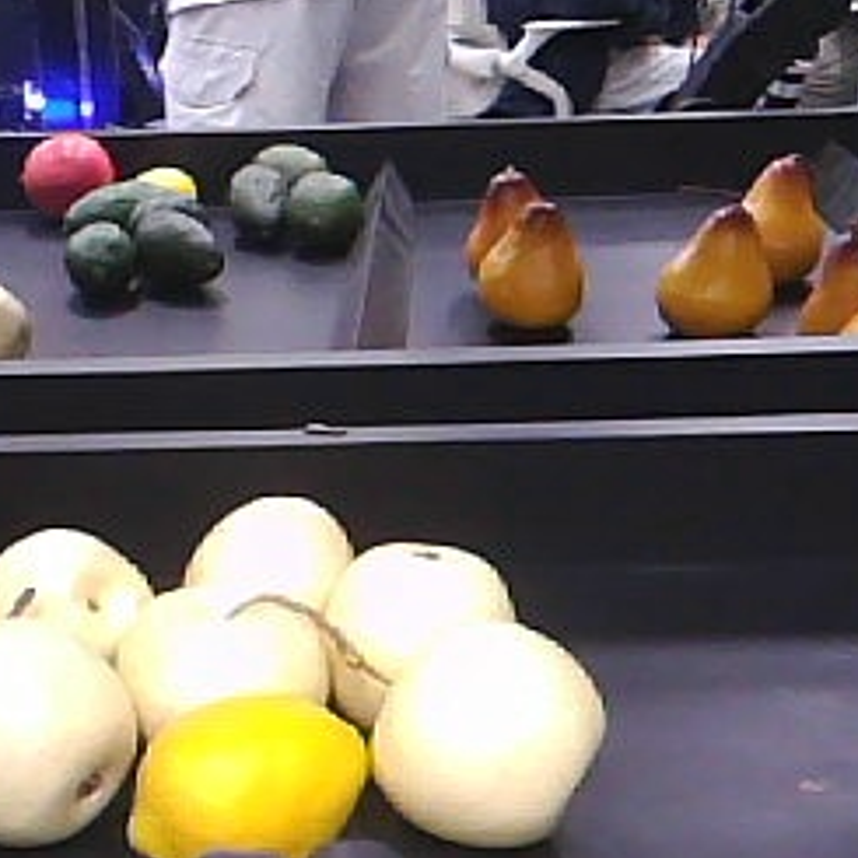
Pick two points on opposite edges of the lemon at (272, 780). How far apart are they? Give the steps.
Actual span ≈ 8.4 cm
Endpoints: (133, 793), (367, 772)
Span in pixels = √((367 − 133)² + (793 − 772)²) = 235 px
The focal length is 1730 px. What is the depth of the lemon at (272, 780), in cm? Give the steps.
Distance = focal length × actual span ÷ span in pixels = 1730 × 8.4 ÷ 235 = 61.8 cm
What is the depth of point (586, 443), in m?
0.838
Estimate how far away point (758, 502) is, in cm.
84.7
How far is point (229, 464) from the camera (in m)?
0.848
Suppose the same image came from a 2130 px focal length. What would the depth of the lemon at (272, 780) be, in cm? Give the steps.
Distance = focal length × actual span ÷ span in pixels = 2130 × 8.4 ÷ 235 = 76.1 cm
